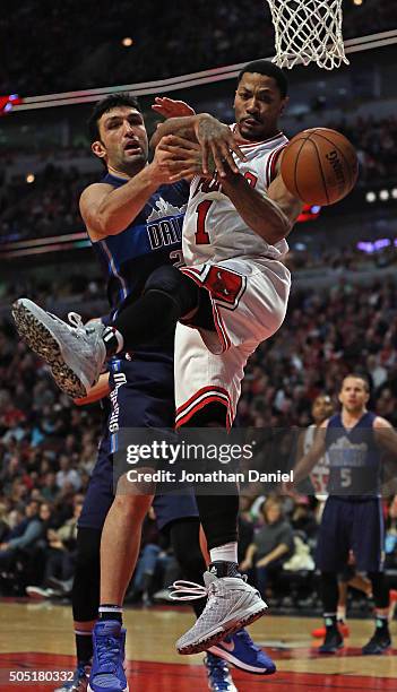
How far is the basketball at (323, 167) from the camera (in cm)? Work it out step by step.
Opposite edges: (279, 167), (358, 167)
True size ≈ 28.9 cm
Apparent size = 358 − 279 = 79 px
Focal length ≈ 1080 px
Distance from the camera = focal length × true size ÷ apparent size = 1080 × 28.9 ÷ 79 = 395.1 cm
